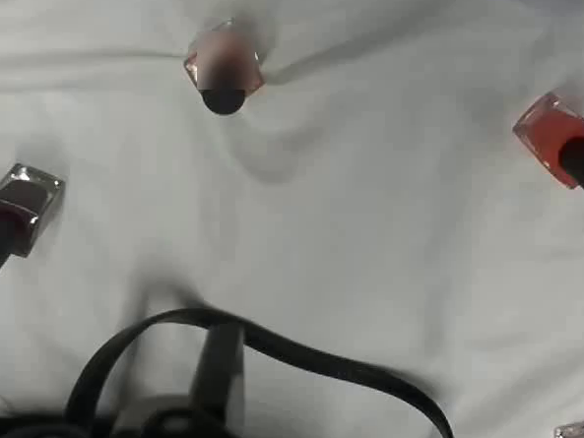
I need the actual distance from the spot at x=157, y=282 to the spot at x=526, y=250, not the on-screen one. Give it in inches.
Answer:
Around 8.2 inches.
I want to know how far the spot at x=111, y=380 is from the camera. Give it in inches.
Answer:
Around 17.3 inches.
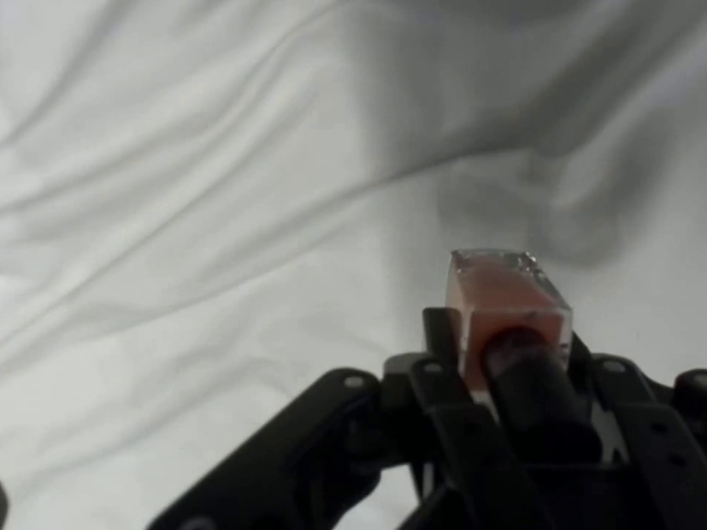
I need the actual distance from the spot at x=434, y=124 to the spot at x=660, y=35, not the on-screen one. Give it in inches.
Answer:
Around 3.3 inches.
I want to know how far the spot at x=403, y=405 is from the camera. Give it in inches.
Answer:
Around 4.7 inches.
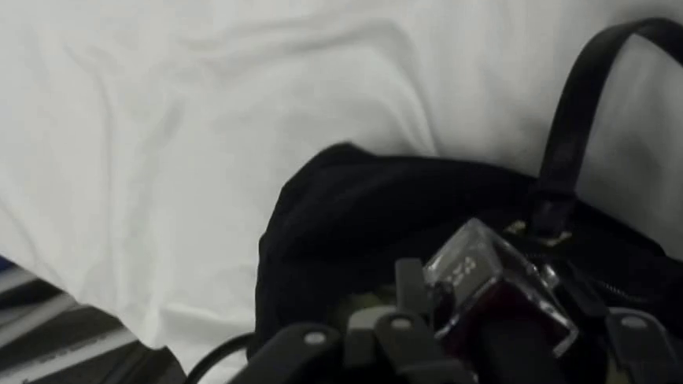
I need the actual distance from the spot at x=179, y=12 to the spot at x=53, y=372, not the on-screen one. Give it in inches.
Answer:
Around 29.5 inches.
I want to know how far the spot at x=137, y=379 is from the camera. Give it in inches.
Answer:
Around 41.9 inches.
